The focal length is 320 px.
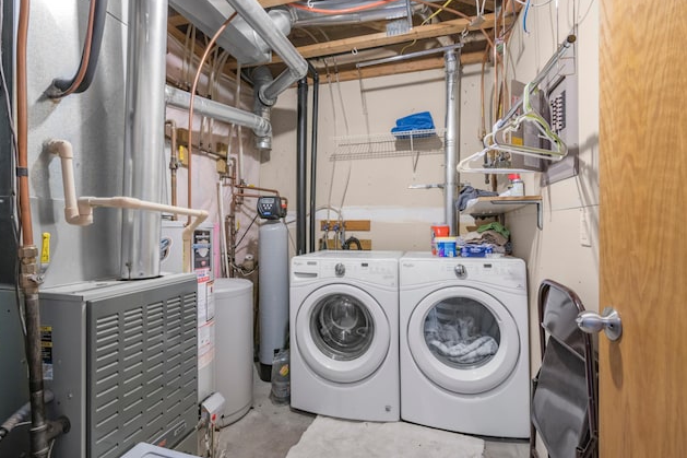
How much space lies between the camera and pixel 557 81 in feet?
4.23

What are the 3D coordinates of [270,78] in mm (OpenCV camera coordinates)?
(-642, -1323, 2800)

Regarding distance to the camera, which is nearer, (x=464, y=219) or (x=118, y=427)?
(x=118, y=427)

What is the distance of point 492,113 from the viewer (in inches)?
98.8

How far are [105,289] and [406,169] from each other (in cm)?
231

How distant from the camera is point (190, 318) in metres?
1.11

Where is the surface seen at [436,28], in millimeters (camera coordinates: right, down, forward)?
(628, -1353, 2164)

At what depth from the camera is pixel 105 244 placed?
1063 millimetres

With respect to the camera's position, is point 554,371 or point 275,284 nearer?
point 554,371

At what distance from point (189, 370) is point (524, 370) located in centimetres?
163

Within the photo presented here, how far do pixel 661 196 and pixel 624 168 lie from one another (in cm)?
11

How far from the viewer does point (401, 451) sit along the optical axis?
5.47 feet

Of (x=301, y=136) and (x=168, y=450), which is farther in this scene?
(x=301, y=136)

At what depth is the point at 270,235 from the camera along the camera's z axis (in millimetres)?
2396

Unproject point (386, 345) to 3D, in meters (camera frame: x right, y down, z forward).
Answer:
(0.25, 0.68, 1.86)

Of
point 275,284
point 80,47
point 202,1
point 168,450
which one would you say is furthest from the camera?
point 275,284

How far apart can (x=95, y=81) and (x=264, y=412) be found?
1948 millimetres

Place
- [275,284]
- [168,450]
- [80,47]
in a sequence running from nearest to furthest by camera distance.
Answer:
[168,450]
[80,47]
[275,284]

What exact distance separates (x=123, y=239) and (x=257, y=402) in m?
1.59

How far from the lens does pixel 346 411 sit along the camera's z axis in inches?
75.7

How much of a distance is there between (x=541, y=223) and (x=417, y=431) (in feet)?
4.30

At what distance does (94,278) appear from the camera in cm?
102

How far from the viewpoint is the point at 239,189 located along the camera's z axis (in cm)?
280
